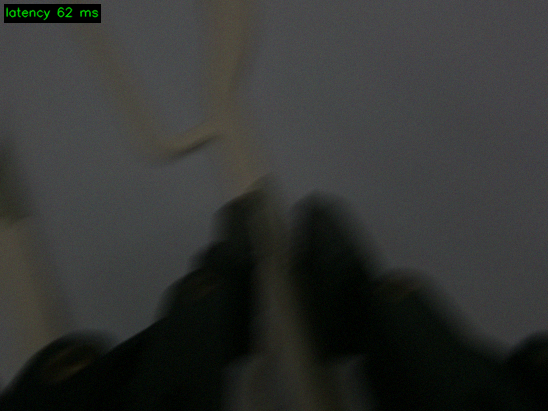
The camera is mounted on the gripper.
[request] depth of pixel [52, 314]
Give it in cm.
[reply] 9.3
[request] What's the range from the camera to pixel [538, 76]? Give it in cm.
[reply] 13.9
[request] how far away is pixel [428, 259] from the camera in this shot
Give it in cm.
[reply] 12.1
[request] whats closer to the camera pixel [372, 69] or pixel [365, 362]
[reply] pixel [365, 362]
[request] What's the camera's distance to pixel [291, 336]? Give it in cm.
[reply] 8.8
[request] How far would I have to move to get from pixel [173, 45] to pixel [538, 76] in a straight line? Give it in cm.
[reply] 13.3
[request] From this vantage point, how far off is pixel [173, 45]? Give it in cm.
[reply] 14.1
